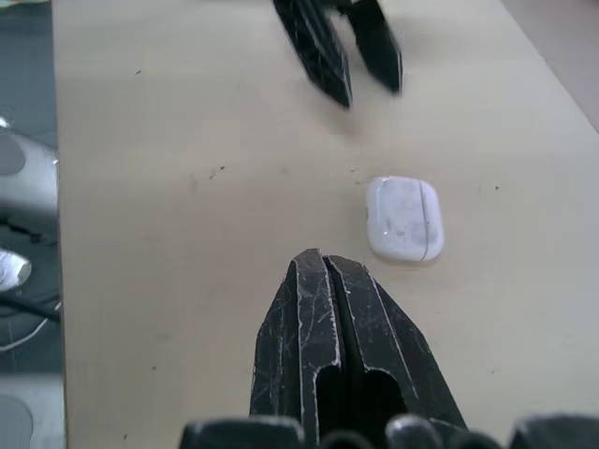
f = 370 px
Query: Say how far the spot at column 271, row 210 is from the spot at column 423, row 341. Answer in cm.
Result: Roughly 14.3 cm.
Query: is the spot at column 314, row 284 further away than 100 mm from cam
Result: no
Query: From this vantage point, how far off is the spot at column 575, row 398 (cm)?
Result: It's about 18.0 cm away.
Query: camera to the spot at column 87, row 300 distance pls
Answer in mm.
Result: The camera is 166 mm from the spot at column 87, row 300.
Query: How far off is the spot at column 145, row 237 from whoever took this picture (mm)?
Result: It's roughly 184 mm from the lens.
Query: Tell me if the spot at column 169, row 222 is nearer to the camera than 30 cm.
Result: yes
